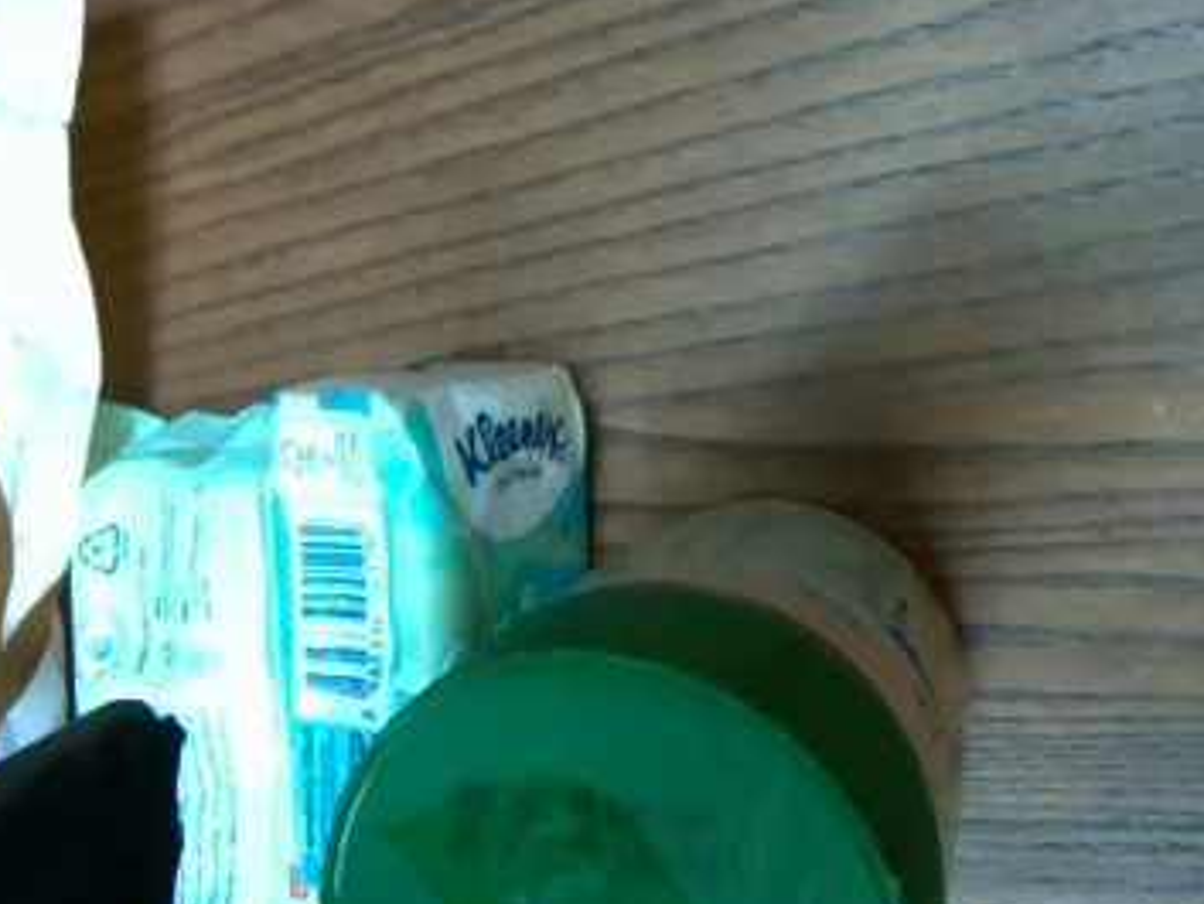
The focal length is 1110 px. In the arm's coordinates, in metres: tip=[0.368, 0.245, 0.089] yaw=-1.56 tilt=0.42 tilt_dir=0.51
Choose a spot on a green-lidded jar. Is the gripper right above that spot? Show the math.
Green-lidded jar: at (646, 806)
Going straight down, the gripper lands at: (800, 685)
Error right in the image ≈ -0.014 m
Error up in the image ≈ -0.011 m
Image right, in the arm's axes = (cos(yaw), sin(yaw)) = (cos(-1.56), sin(-1.56)) = (0.011, -1.000)
Image up, in the arm's axes = (-sin(yaw), cos(yaw)) = (1.000, 0.011)
Move = error right × image right + error up × image up = -0.014 × (0.011, -1.000) + (-0.011) × (1.000, 0.011) = (-0.011, 0.014) m
New position = tip + move = (0.368, 0.245) + (-0.011, 0.014) = (0.357, 0.259) m
Distance to move = √((-0.011)² + 0.014²) = 0.018 m
Lined up (within 0.02 m)? 0.018 < 0.02, so yes
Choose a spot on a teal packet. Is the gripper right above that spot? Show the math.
Teal packet: at (329, 533)
Going straight down, the gripper lands at: (800, 685)
Error right in the image ≈ -0.074 m
Error up in the image ≈ 0.005 m
Image right, in the arm's axes = (cos(yaw), sin(yaw)) = (cos(-1.56), sin(-1.56)) = (0.011, -1.000)
Image up, in the arm's axes = (-sin(yaw), cos(yaw)) = (1.000, 0.011)
Move = error right × image right + error up × image up = -0.074 × (0.011, -1.000) + 0.005 × (1.000, 0.011) = (0.004, 0.074) m
New position = tip + move = (0.368, 0.245) + (0.004, 0.074) = (0.372, 0.319) m
Distance to move = √(0.004² + 0.074²) = 0.074 m
Lined up (within 0.02 m)? 0.074 ≥ 0.02, so no
